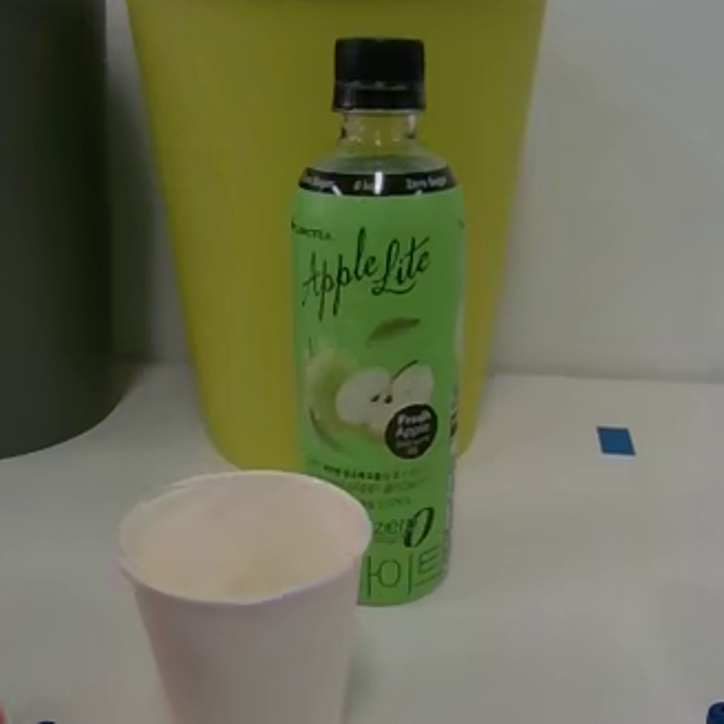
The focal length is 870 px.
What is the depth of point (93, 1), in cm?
41.0
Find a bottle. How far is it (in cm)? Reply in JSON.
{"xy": [378, 243], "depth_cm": 28.0}
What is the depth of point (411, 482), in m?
0.324
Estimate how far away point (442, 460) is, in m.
0.331
